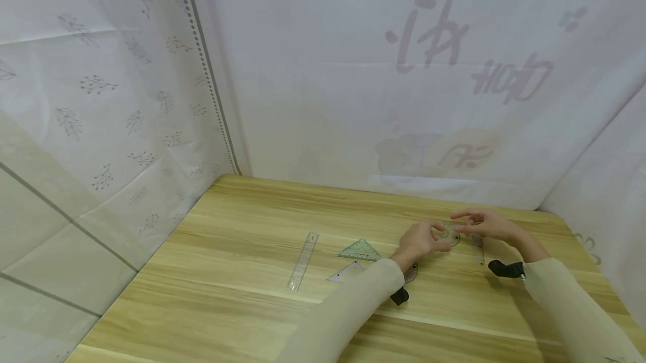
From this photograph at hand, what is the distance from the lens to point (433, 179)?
648 mm

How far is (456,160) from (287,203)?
46.5cm

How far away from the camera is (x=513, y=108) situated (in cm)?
49.2

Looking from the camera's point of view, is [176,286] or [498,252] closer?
[176,286]

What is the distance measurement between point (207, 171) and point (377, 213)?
48.9cm

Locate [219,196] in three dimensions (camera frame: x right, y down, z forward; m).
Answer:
(-0.312, 0.049, 0.663)

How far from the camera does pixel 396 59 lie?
0.436 metres

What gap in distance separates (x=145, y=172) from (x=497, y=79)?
0.725 m

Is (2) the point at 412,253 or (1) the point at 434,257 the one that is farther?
(1) the point at 434,257

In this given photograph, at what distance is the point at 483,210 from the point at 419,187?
164 millimetres

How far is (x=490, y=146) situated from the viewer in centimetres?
56.9

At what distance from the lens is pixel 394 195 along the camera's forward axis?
2.249 ft

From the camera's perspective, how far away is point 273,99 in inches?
20.27

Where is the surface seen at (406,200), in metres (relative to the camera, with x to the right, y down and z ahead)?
(0.219, 0.061, 0.673)

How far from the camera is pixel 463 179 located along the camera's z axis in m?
0.636

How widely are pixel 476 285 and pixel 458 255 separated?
0.242ft

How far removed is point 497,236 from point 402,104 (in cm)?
36.6

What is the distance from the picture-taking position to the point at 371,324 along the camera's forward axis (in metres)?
0.432

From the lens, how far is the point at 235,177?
72.1cm

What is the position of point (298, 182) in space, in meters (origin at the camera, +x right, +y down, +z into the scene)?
(-0.094, 0.002, 0.704)
